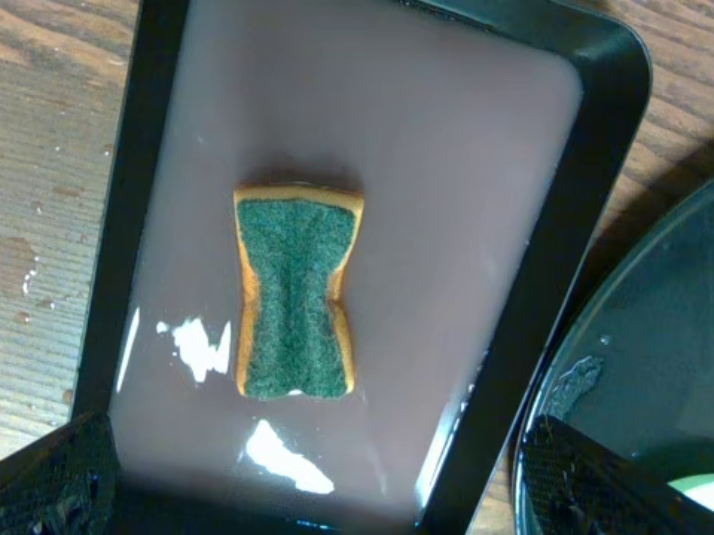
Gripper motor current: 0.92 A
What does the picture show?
A yellow and green sponge sits in a dark rectangular tray of cloudy liquid on a wooden surface, with part of a dark round dish to the right and dark gripper fingers at the lower edges.

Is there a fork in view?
No, there is no fork in view.

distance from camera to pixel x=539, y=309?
22.7 centimeters

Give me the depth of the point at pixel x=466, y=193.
22.8 centimeters

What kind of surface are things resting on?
A wooden surface

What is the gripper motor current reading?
0.92 A

